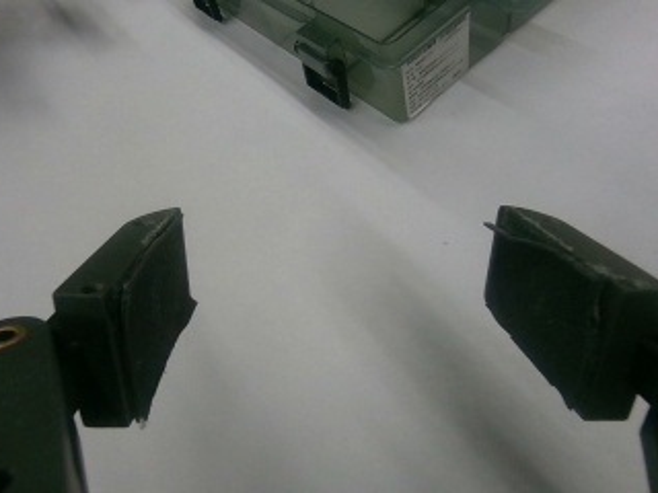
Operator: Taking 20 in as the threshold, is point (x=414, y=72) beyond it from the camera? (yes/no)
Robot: No
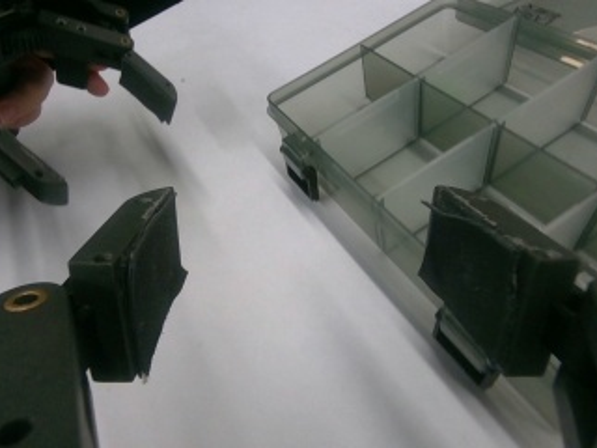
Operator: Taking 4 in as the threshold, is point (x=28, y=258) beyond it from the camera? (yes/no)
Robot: Yes
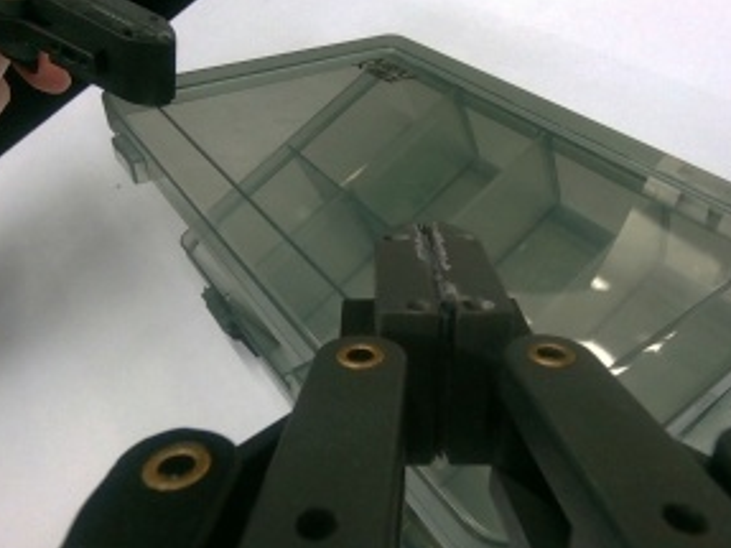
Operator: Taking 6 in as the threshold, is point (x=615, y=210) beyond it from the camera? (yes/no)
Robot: Yes
